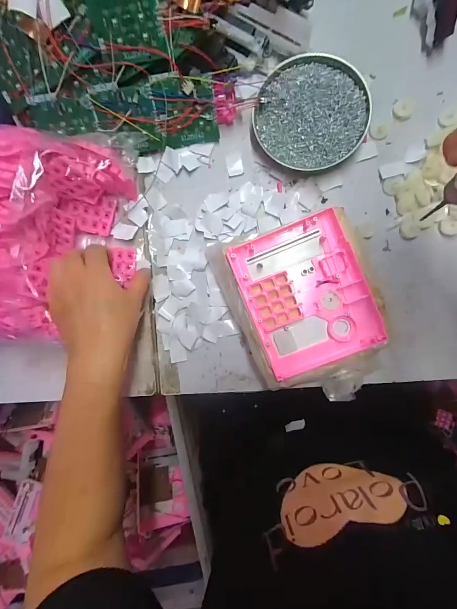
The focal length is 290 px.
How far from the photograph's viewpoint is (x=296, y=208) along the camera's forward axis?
36.5 centimetres

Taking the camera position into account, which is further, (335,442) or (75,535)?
(335,442)

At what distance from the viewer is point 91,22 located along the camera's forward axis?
310 millimetres

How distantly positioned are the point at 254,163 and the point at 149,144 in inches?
5.32

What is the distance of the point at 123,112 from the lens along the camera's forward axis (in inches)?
13.76

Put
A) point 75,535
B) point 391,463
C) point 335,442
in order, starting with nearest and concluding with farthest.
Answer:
point 75,535
point 391,463
point 335,442

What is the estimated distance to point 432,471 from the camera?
51.7 cm

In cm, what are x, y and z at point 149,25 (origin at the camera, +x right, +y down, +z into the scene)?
(-8.4, -29.6, 30.6)

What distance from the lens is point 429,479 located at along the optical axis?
51.5 cm

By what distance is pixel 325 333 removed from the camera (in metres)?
0.340

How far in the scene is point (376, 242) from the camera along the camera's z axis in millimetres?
363

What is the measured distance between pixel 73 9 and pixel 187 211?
23.3 centimetres

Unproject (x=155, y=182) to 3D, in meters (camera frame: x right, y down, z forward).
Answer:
(-0.098, -0.163, 0.386)

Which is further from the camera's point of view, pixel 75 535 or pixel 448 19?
pixel 448 19

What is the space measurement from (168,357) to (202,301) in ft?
0.290

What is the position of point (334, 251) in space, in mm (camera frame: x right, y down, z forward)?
(122, -61, 333)

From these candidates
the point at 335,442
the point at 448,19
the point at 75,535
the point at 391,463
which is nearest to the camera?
the point at 75,535

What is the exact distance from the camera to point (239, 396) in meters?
0.436

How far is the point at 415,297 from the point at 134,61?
1.421 ft

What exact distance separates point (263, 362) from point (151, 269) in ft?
0.618

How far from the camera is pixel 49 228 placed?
35.6 cm

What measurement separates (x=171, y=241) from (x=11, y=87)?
0.250 m

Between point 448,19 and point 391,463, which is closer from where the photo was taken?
point 448,19
